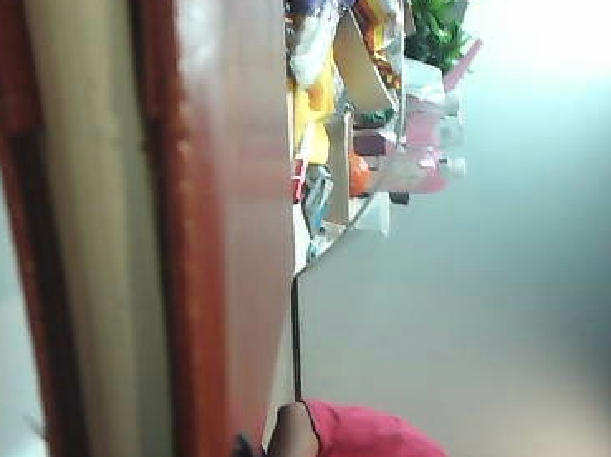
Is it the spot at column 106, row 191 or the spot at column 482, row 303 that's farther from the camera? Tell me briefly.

The spot at column 482, row 303 lies farther out.

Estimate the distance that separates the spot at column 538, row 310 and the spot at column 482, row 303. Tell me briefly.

Estimated: 1.1 feet.

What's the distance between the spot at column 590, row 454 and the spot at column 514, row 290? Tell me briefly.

Roughly 3.9 feet in a straight line.

